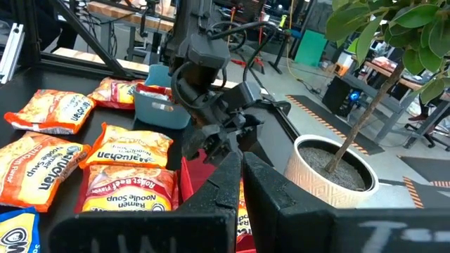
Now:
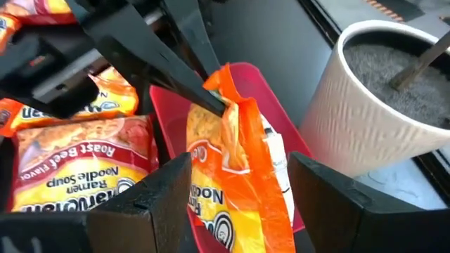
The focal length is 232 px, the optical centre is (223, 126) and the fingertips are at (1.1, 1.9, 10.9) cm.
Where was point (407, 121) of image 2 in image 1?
[327, 182]
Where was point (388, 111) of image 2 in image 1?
[318, 176]
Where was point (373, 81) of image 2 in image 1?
[315, 166]
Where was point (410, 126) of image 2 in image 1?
[328, 184]
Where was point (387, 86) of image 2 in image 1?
[323, 169]
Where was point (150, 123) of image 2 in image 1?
[175, 176]
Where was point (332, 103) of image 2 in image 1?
[291, 175]
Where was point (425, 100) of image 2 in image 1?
[344, 180]
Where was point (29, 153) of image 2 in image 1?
[99, 177]
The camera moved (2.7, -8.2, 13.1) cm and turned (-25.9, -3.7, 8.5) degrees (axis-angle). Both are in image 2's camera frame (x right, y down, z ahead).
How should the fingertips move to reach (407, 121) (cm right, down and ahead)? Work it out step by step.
Same point in image 1: (327, 182)
Lens distortion: small
With the camera's turn undone = (327, 182) rotated by (25.9, 3.7, -8.5) degrees = (346, 58)
Parallax in y = 58 - 121 = -63 px
Pixels from centre = 58 - 126 = -68 px
Depth = (focal length · move down - pixels from centre · move ahead) / parallax = (232 · (-8.2) - (-68) · 13.1) / (-63) = (-1902.4 - (-890.8)) / (-63) = -1011.6 / (-63) = 16.1 cm
Right of the camera ≈ 13.0 cm
Down from the camera ≈ -0.4 cm
Offset = (right, down, depth) - fingertips = (13.0, -0.4, 16.1) - (1.1, 1.9, 10.9) = (11.9, -2.3, 5.2) cm
If I closed now, would that point be between the fingertips? no
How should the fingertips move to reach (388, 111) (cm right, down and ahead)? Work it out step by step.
Same point in image 1: (318, 176)
Lens distortion: small
With the camera's turn undone = (318, 176) rotated by (25.9, 3.7, -8.5) degrees = (337, 53)
Parallax in y = 53 - 111 = -58 px
Pixels from centre = 53 - 126 = -73 px
Depth = (focal length · move down - pixels from centre · move ahead) / parallax = (232 · (-8.2) - (-73) · 13.1) / (-58) = (-1902.4 - (-956.3)) / (-58) = -946.1 / (-58) = 16.3 cm
Right of the camera ≈ 11.8 cm
Down from the camera ≈ -1.1 cm
Offset = (right, down, depth) - fingertips = (11.8, -1.1, 16.3) - (1.1, 1.9, 10.9) = (10.7, -3.0, 5.4) cm
If I closed now, would that point be between the fingertips? no
